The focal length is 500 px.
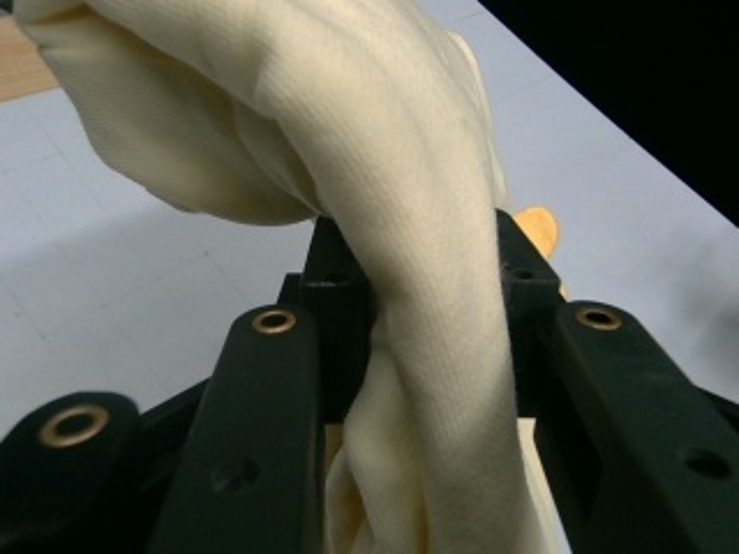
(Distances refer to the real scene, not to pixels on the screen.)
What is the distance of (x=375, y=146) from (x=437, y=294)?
2.3 cm

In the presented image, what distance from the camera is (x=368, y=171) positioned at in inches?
2.81

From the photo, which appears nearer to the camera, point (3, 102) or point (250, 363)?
point (250, 363)

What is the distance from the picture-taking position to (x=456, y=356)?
7.5cm

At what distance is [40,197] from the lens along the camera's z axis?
27.8 cm

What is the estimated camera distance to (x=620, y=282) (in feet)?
1.222

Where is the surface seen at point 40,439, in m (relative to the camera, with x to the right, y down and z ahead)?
(-0.037, 0.018, 0.057)

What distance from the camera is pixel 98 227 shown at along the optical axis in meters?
0.278

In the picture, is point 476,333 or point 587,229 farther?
point 587,229

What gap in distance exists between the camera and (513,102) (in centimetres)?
44.7

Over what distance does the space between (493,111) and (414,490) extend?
40.4 centimetres

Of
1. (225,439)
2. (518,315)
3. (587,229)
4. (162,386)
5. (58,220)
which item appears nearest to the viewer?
(225,439)

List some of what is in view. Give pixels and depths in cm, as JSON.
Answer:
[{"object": "cloth", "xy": [356, 105], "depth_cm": 7.1}]

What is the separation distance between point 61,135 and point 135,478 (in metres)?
0.306

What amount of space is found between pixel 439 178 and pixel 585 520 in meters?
0.053

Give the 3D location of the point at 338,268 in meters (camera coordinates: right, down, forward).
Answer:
(-0.005, -0.001, 0.089)

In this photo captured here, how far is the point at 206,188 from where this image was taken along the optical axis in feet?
0.361

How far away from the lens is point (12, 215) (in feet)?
0.880
